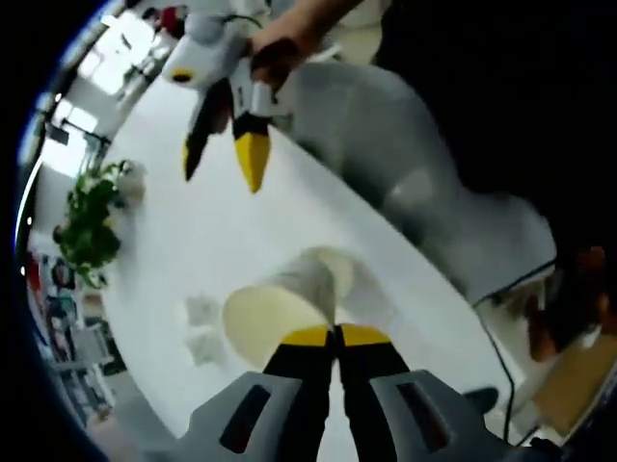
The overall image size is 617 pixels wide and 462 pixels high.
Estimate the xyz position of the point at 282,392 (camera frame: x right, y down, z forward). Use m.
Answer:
(-0.015, 0.049, 0.050)

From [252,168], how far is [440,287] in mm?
293

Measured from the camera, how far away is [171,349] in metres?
0.36

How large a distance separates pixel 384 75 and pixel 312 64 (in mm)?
107

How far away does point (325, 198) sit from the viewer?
328mm

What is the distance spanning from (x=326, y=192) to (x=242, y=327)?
0.865 feet

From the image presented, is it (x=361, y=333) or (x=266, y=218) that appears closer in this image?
(x=361, y=333)

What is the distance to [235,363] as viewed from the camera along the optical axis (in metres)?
0.32

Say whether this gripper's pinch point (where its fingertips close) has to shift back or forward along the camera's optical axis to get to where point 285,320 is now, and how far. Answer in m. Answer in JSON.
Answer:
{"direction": "back", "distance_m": 0.028}

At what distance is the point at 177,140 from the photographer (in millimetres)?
454

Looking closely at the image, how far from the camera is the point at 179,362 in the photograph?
35.5 centimetres

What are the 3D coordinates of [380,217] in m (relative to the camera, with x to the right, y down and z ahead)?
(0.077, -0.030, 0.307)

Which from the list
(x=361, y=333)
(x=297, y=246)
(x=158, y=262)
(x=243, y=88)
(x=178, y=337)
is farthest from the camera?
(x=158, y=262)

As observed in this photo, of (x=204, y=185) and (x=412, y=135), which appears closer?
(x=412, y=135)

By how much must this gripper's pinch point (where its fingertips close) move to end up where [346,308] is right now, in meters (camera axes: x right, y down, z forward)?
(0.028, 0.059, 0.175)

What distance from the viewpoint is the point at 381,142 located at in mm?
257

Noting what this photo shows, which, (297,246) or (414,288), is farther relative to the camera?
(297,246)

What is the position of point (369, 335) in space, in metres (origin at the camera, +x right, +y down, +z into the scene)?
(0.020, 0.049, 0.093)

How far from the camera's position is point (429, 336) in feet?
0.88

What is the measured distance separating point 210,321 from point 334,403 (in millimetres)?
273

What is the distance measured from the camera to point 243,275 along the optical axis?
1.117ft

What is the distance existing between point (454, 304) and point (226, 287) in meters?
0.40

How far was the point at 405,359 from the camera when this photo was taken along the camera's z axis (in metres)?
0.27

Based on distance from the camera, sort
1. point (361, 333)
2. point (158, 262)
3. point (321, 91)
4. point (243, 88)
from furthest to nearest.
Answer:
point (158, 262) > point (321, 91) > point (243, 88) > point (361, 333)

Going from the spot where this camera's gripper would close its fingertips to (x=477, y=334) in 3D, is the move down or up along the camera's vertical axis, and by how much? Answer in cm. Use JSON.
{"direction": "down", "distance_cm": 11.3}

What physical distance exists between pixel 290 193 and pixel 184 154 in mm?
189

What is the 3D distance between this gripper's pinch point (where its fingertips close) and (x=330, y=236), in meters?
0.20
